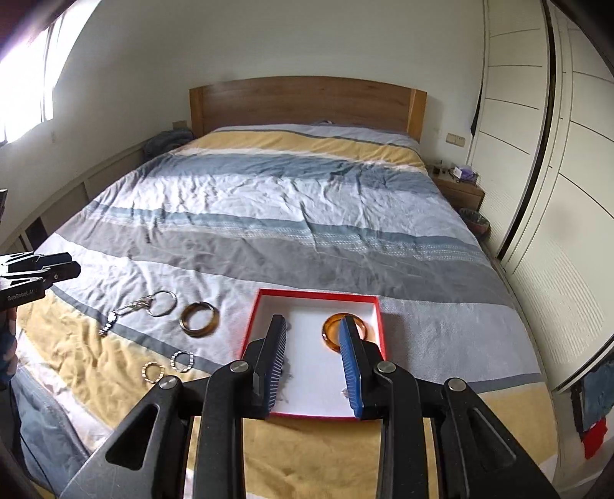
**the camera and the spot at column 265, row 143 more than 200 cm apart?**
No.

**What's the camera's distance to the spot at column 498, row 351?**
33.0 cm.

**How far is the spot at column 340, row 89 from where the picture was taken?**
135.1 cm.

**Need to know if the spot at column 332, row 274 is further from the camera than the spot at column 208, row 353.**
Yes.

